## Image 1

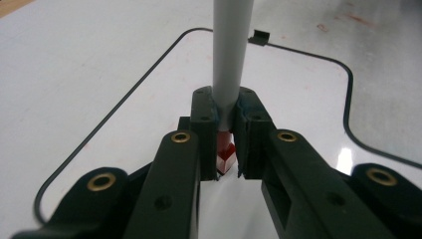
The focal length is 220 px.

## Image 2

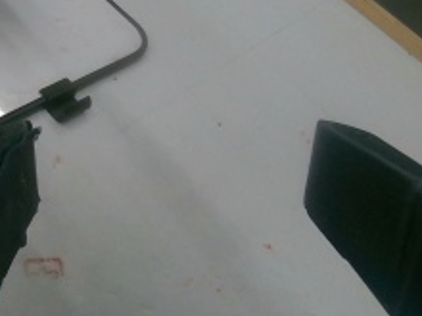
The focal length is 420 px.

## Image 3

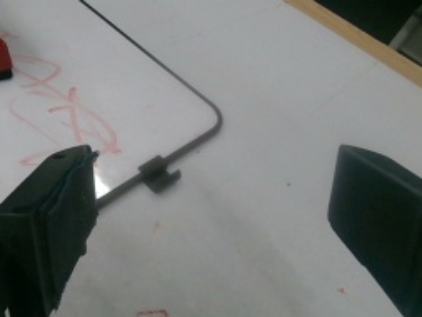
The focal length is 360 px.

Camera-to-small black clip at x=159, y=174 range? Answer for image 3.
Maybe 8.0 inches.

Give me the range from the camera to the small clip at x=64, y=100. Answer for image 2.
Approximately 7.2 inches.

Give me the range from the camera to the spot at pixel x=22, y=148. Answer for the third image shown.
Roughly 7.3 inches from the viewpoint.

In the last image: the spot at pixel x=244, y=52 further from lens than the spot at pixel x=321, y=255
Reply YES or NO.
YES

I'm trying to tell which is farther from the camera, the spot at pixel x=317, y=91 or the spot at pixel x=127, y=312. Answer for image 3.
The spot at pixel x=317, y=91 sits farther back.

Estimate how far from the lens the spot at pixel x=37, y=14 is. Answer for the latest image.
10.6 inches.

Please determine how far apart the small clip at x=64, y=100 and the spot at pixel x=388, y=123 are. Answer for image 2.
I'd say 8.8 inches.

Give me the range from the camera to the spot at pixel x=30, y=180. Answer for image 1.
Somewhere near 5.4 inches.

